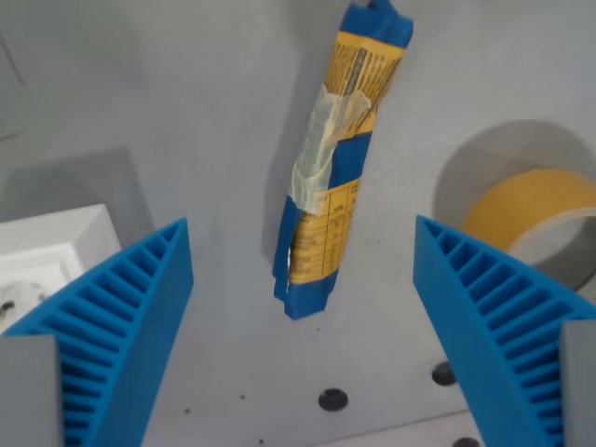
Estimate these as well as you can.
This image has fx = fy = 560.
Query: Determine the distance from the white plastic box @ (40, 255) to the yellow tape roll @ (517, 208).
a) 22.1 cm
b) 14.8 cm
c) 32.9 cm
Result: a) 22.1 cm
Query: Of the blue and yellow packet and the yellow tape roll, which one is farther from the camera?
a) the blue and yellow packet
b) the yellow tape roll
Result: b) the yellow tape roll
